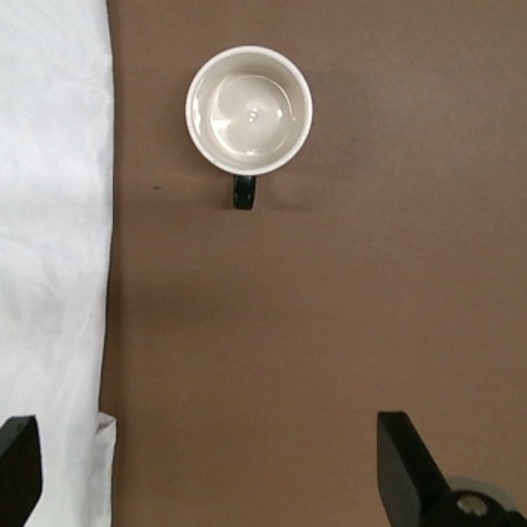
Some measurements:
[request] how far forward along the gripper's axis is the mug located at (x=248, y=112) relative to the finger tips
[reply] The mug located at (x=248, y=112) is 359 millimetres ahead.
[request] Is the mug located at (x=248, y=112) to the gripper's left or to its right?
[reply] right
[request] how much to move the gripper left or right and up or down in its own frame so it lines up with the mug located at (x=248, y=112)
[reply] Go 16 millimetres to the right and 109 millimetres up.
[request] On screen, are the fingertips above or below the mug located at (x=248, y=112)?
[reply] The fingertips appear below the mug located at (x=248, y=112) in the photo.
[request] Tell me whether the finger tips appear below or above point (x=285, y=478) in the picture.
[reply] In the picture, the finger tips are above point (x=285, y=478).
